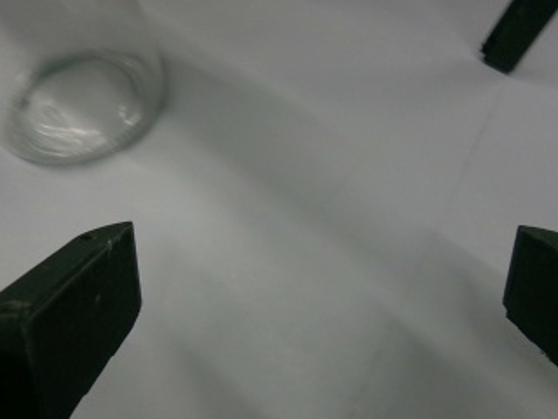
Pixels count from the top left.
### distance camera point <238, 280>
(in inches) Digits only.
4.8

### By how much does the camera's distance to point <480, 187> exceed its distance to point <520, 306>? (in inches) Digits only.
2.4

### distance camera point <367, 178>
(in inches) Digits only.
5.6

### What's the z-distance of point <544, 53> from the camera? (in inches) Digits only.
7.1

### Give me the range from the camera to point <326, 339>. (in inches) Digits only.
4.5

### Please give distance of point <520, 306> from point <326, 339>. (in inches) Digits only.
2.1

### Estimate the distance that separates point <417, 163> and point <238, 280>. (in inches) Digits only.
3.2

